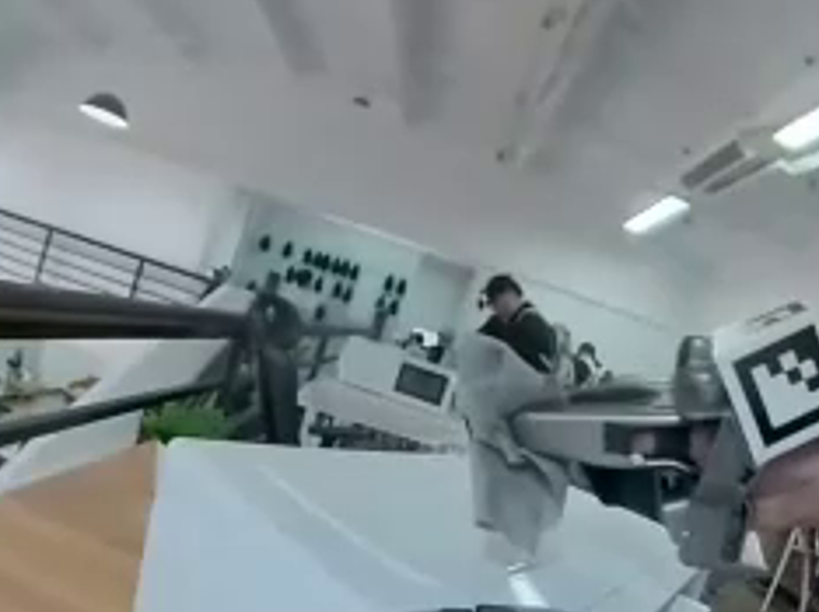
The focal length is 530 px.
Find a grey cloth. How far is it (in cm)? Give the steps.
Position in the image: (516, 487)
Opposite edges: (504, 345), (522, 550)
Span in pixels = sqrt((522 - 504)**2 + (550 - 345)**2) = 206 px
Real span ~ 13.4 cm
Distance = focal length * real span / span in pixels = 530 * 13.4 / 206 = 34.5 cm
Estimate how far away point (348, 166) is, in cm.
588.7
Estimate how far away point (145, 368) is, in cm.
356.0
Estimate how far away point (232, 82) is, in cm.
562.8
